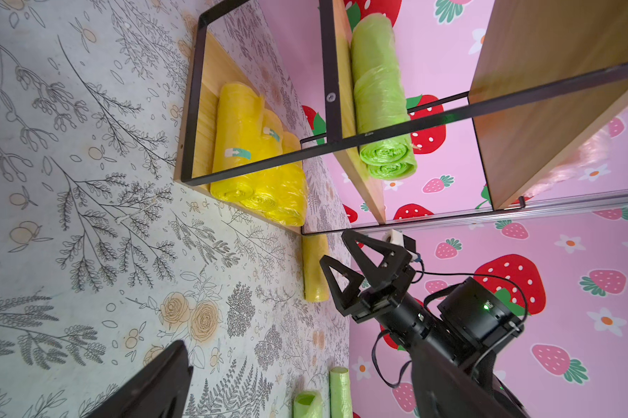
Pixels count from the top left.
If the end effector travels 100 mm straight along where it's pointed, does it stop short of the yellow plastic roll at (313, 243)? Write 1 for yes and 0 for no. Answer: 1
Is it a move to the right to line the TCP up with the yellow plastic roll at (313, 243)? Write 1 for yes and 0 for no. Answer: 1
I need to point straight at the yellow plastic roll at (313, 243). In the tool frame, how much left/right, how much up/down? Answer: right 19 mm, down 180 mm
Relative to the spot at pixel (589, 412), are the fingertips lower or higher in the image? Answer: higher
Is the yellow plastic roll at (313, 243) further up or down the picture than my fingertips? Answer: up
